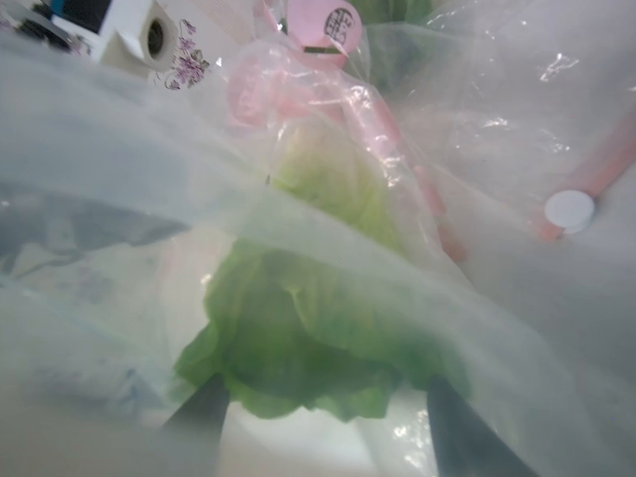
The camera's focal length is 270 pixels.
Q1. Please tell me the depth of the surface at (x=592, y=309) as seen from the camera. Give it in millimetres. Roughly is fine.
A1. roughly 102 millimetres

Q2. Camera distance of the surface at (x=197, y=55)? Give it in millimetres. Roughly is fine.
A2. roughly 505 millimetres

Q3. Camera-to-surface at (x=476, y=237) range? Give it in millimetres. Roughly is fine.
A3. roughly 138 millimetres

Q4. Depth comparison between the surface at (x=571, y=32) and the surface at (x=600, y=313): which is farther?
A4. the surface at (x=571, y=32)

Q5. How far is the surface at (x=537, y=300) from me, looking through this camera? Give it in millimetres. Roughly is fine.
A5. roughly 115 millimetres

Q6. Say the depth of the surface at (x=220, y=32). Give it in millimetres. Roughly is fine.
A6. roughly 510 millimetres

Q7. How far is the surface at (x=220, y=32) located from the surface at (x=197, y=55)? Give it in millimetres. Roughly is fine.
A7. roughly 60 millimetres

